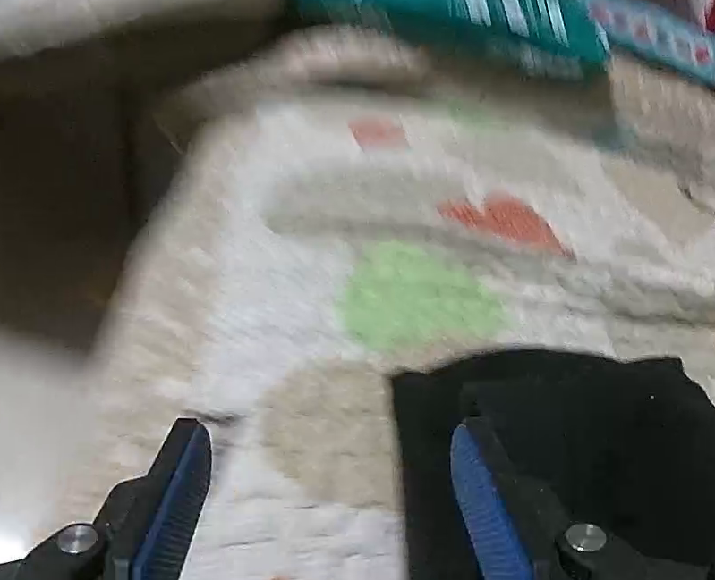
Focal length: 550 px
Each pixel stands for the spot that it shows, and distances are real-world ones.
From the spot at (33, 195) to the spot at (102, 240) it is 18.6 cm.
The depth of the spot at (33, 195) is 81.6 cm.
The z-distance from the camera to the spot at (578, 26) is 50.6 cm.
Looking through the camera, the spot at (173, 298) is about 30.2 cm away.
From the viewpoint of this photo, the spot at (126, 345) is 29.5 cm away.
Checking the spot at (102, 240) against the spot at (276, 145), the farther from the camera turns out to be the spot at (102, 240).
